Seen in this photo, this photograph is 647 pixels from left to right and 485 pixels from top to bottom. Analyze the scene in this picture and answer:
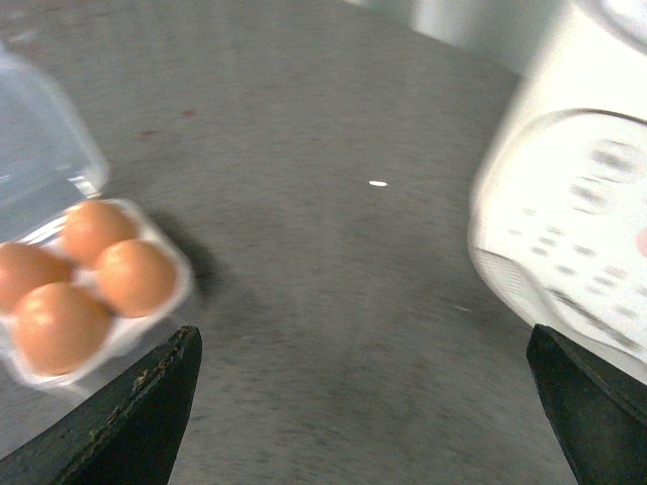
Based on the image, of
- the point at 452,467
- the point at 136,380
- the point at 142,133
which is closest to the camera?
the point at 136,380

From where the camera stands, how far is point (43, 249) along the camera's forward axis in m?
0.24

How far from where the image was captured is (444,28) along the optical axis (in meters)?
0.49

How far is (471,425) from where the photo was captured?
0.22 m

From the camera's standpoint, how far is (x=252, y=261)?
0.963 ft

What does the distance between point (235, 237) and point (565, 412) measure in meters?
0.25

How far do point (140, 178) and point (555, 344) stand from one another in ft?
1.12

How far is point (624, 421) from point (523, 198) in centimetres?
14.0

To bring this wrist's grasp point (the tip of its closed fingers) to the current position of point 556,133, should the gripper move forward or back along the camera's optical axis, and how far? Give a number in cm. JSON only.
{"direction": "forward", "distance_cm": 6.5}

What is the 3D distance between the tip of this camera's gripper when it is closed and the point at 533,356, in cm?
4.4

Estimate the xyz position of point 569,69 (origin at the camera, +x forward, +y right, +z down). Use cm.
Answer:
(16.0, 9.8, -7.2)

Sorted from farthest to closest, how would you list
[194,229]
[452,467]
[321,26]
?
[321,26] > [194,229] > [452,467]

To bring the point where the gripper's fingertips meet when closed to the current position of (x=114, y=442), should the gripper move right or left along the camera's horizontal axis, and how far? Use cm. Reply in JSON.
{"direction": "left", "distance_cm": 4.2}

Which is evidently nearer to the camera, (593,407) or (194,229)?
(593,407)

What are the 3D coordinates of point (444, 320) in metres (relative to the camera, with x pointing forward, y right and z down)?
(0.264, 0.079, 0.048)

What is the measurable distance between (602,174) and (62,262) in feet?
0.93

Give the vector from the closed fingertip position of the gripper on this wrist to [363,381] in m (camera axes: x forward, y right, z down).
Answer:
(0.141, 0.015, 0.058)

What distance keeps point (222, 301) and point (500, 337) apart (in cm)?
18.4

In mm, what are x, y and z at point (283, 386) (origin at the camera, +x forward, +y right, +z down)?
(240, -25, 83)

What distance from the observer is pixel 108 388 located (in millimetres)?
74

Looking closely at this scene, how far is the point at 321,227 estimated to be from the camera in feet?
1.03

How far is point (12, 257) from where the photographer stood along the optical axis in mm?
220

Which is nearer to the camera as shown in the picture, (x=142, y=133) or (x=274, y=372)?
(x=274, y=372)

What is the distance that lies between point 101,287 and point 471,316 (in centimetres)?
22.6

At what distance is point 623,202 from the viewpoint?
0.521 feet

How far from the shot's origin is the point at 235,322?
0.870 ft
